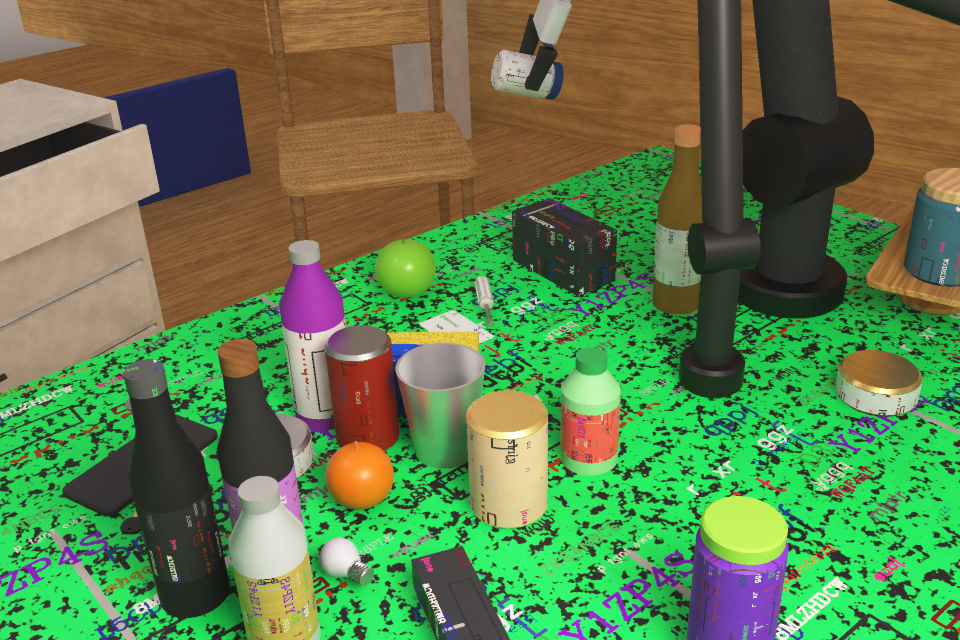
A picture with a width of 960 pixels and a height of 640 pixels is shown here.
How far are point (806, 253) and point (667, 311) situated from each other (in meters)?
0.180

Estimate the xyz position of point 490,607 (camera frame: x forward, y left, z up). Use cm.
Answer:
(82.9, -0.8, -22.9)

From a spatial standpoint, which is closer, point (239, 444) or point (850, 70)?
point (239, 444)

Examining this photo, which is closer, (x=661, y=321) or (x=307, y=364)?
(x=307, y=364)

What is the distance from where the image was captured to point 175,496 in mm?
817

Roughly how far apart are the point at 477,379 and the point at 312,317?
0.180 meters

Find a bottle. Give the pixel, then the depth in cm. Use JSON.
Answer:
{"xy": [310, 333], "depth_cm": 104.6}

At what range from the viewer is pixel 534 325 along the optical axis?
1.282 metres

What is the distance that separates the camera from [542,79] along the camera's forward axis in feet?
5.263

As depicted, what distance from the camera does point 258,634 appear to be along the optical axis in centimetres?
81.8

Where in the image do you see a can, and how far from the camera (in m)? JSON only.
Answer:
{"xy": [508, 458], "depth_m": 0.917}

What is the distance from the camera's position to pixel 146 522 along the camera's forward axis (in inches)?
32.77

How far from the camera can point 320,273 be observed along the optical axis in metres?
1.041

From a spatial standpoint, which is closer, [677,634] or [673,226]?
[677,634]

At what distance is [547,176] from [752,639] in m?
2.772

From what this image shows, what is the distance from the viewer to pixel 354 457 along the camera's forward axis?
968mm

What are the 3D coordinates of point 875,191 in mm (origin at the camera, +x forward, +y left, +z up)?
(3192, -1215, 395)

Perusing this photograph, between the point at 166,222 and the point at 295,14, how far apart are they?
1.024 meters

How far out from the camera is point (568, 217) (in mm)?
1373
